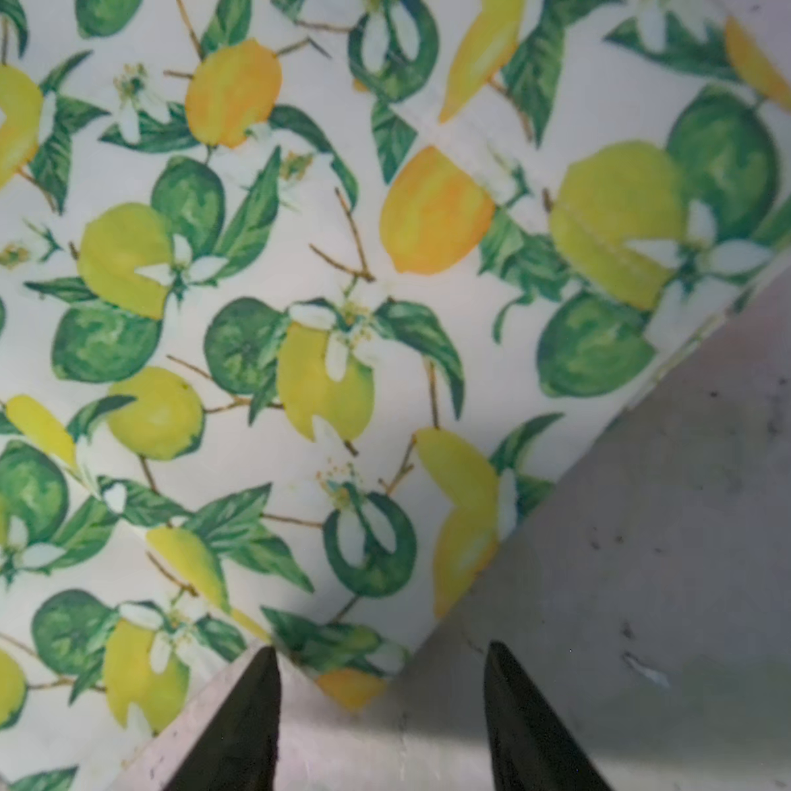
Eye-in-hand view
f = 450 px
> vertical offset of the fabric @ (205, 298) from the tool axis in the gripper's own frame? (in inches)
Move the gripper 2.5in up.
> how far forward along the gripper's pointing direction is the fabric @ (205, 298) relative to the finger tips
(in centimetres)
Looks like 4.5cm.
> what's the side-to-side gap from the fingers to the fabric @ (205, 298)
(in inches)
Estimate: 1.5in to the left.
